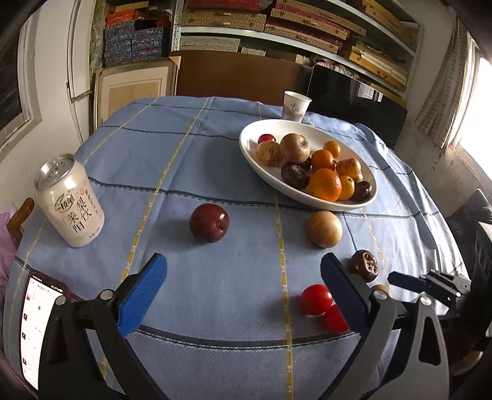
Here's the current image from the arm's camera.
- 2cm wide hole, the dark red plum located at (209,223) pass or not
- No
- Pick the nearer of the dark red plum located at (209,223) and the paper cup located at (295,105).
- The dark red plum
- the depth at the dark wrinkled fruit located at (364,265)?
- About 17.5cm
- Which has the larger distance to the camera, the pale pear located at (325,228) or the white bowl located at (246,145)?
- The white bowl
